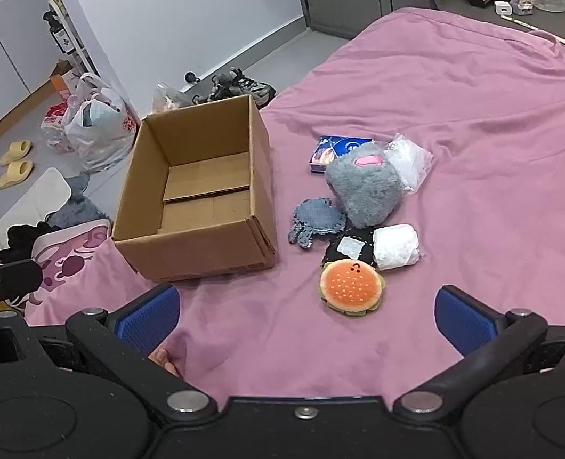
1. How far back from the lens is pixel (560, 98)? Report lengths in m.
0.452 m
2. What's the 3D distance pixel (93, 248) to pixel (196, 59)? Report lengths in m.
0.865 m
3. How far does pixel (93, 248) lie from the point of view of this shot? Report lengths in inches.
42.8 in
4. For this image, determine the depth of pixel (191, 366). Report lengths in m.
0.398 m
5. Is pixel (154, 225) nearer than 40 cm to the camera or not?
no
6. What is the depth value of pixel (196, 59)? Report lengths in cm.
148.0 cm
